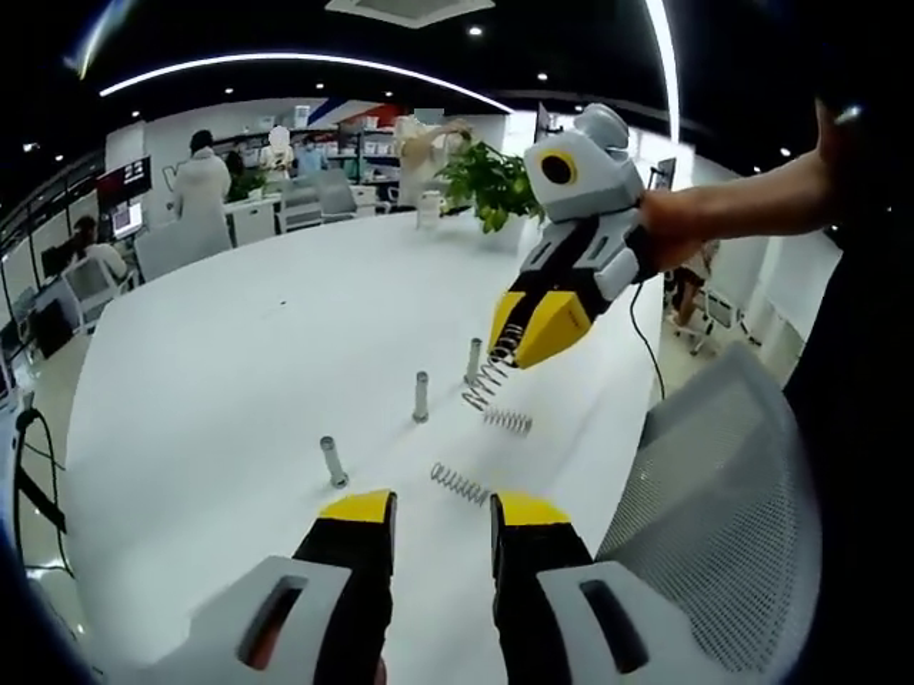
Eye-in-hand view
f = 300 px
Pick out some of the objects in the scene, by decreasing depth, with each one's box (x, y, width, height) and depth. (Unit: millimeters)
1. gray mesh chair: [278, 176, 45, 57]; 2482 mm
2. green potted plant: [226, 170, 40, 33]; 2479 mm
3. gray mesh chair: [314, 168, 44, 55]; 2039 mm
4. white cup: [417, 191, 27, 39]; 963 mm
5. green potted plant: [437, 141, 107, 97]; 730 mm
6. metal bolt: [464, 338, 17, 47]; 358 mm
7. metal bolt: [413, 371, 15, 51]; 302 mm
8. metal bolt: [320, 437, 28, 51]; 227 mm

